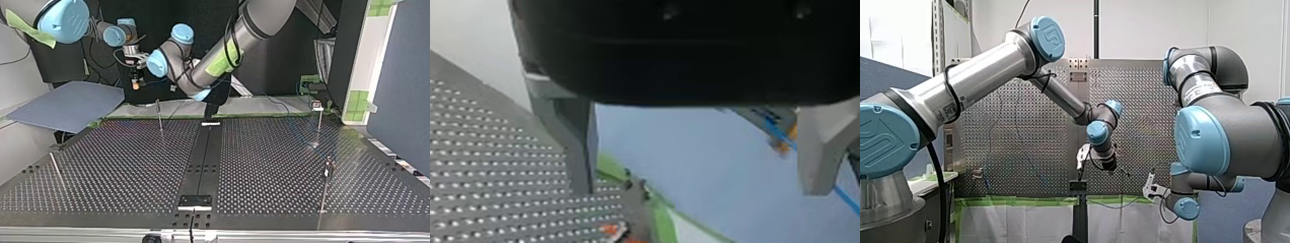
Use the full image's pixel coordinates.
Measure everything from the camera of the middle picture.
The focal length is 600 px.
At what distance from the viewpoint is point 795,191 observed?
3.507ft

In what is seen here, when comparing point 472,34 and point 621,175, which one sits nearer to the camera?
point 621,175

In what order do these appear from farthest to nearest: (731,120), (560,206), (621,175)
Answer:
(731,120), (621,175), (560,206)

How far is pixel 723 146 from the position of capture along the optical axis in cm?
104.2

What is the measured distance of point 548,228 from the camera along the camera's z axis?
22.44 inches

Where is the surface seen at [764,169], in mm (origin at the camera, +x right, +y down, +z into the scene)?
(216, 87, 1066)

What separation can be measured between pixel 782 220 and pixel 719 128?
0.201m

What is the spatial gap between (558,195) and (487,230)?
13.6 centimetres

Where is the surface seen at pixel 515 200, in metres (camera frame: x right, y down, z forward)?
(-0.125, 0.077, 0.573)

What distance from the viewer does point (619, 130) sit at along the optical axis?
0.908 metres

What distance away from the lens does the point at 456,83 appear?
689 mm

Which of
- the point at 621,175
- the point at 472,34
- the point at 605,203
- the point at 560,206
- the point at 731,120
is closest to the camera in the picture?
the point at 560,206

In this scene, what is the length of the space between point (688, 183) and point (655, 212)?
6.31 inches

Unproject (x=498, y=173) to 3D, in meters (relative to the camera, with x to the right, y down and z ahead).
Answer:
(-0.146, 0.052, 0.591)

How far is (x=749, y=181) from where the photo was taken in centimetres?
101.3

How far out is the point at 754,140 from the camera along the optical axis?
111.4cm

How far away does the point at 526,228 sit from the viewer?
0.547m

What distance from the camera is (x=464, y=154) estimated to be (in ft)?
1.910

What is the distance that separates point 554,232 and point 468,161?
107 mm

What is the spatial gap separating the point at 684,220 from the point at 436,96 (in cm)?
37.2

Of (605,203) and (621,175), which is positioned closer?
(605,203)
